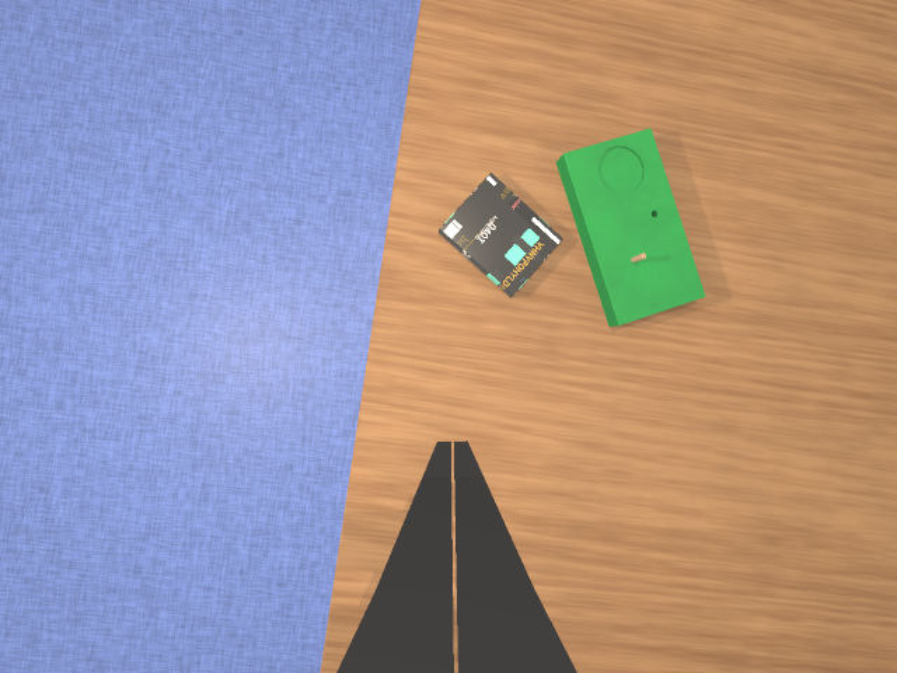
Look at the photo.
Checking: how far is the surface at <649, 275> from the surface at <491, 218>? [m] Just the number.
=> 0.160
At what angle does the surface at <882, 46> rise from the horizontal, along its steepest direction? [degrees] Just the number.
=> 0
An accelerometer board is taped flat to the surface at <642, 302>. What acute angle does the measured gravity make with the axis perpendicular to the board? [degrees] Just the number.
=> 0
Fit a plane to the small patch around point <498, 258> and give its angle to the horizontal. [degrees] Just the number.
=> 0
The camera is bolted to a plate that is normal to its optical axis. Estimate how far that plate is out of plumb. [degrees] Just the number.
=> 84
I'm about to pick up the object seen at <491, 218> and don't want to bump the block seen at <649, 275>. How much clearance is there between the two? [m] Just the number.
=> 0.022
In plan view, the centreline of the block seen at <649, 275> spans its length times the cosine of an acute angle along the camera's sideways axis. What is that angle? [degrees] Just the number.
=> 72
